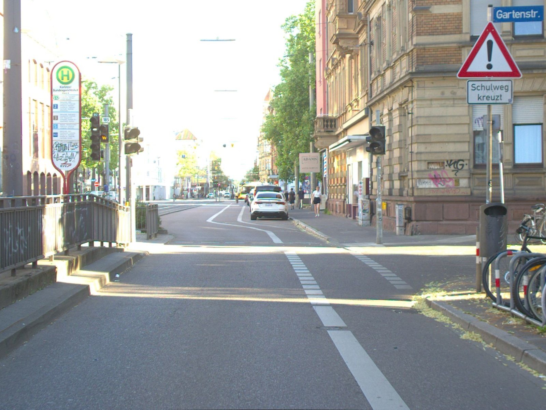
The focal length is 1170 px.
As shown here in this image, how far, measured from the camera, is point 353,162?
59312 millimetres

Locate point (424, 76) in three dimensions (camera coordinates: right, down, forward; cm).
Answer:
(441, -371, 3403)

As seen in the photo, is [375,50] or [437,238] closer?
[437,238]

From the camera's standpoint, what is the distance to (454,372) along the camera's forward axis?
9.87 m

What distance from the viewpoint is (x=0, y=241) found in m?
12.9

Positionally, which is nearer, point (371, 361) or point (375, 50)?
point (371, 361)

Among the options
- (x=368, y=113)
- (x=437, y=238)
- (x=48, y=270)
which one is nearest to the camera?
(x=48, y=270)

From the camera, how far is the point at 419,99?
3581 cm

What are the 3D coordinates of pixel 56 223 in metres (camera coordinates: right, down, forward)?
(-3.06, 0.26, 16.50)

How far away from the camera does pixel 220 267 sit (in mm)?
21810

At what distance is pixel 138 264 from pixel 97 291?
5798mm

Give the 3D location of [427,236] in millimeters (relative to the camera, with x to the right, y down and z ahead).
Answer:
(4460, 891, 33806)

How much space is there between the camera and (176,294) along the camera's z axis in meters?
16.8

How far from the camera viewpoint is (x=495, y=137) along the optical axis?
113 ft

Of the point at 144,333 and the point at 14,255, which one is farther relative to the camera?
the point at 14,255

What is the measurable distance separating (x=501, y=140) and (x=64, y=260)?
19702mm

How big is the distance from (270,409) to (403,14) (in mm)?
32373

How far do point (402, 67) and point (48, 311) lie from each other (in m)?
27.7

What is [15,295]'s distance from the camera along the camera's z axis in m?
12.8

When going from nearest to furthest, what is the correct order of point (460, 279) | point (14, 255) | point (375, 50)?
point (14, 255) → point (460, 279) → point (375, 50)

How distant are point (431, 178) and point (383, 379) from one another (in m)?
25.1

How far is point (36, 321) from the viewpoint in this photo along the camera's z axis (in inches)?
475

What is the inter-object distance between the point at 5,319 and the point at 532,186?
24.0 meters
